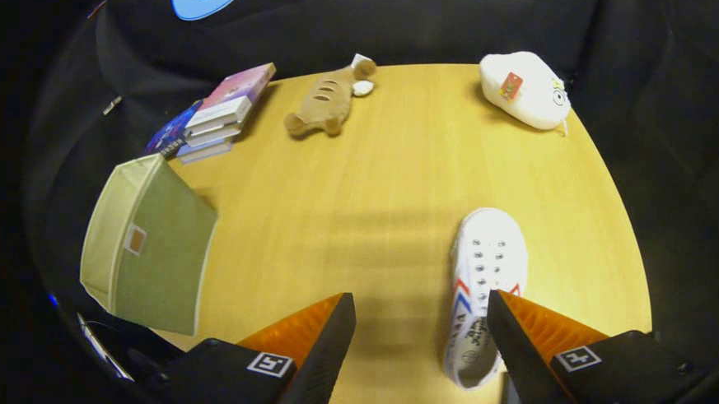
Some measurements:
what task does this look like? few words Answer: probably picking up a white shoe
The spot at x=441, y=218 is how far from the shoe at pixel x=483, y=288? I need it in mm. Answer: It comes to 138 millimetres.
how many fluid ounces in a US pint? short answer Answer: 16 fluid ounces
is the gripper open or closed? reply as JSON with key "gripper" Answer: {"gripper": "open"}
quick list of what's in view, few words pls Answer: shoe, green fabric bin, books, brown plush, white plush, wooden table, gripper fingers
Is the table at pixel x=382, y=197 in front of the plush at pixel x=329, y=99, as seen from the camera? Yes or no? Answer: yes
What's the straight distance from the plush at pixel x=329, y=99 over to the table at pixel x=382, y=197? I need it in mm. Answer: That's roughly 260 millimetres.
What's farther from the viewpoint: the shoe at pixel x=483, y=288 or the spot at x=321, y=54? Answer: That would be the spot at x=321, y=54.
